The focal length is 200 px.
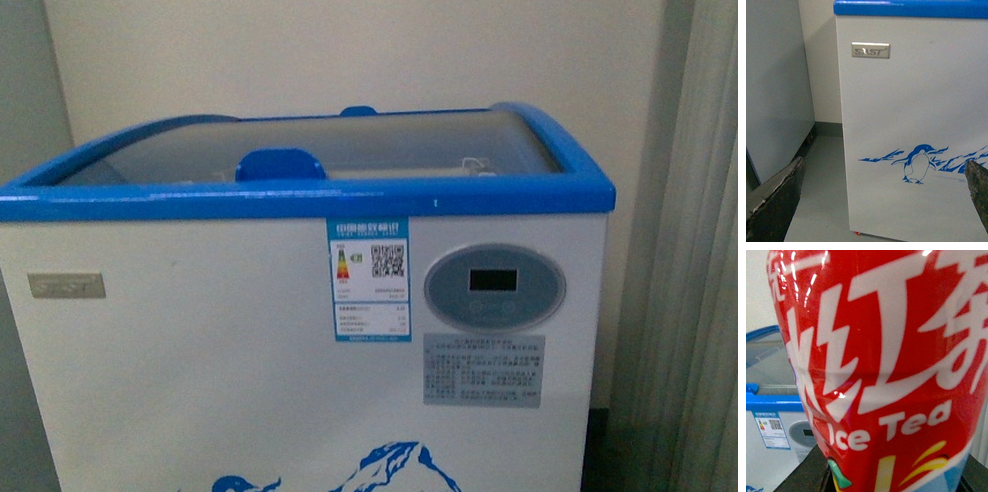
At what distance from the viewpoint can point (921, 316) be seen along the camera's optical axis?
48 mm

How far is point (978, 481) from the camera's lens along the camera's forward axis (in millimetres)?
61

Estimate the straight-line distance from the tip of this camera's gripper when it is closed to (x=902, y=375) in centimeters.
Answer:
5.3

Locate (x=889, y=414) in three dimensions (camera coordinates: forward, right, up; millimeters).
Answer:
(54, 6, -12)

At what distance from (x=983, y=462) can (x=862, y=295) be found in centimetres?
72.6

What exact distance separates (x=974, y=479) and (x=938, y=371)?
38 mm

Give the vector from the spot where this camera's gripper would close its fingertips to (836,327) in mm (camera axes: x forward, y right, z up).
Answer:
(-50, -14, 35)

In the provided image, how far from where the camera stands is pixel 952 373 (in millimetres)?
54

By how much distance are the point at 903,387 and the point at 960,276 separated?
30mm

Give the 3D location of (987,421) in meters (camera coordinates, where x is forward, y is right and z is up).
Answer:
(0.545, 0.330, -0.137)

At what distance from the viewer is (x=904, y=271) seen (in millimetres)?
46

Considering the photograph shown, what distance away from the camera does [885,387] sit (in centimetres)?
5.3

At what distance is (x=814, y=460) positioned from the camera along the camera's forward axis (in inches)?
2.68

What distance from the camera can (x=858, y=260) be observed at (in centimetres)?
4.6

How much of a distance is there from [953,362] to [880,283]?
28 mm

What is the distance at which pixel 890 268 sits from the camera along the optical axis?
45mm

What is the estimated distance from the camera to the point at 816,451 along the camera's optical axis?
0.073 m

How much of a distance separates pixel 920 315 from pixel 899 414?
0.084 ft

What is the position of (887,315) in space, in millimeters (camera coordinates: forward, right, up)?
(48, 5, 13)

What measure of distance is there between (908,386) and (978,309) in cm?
2.6
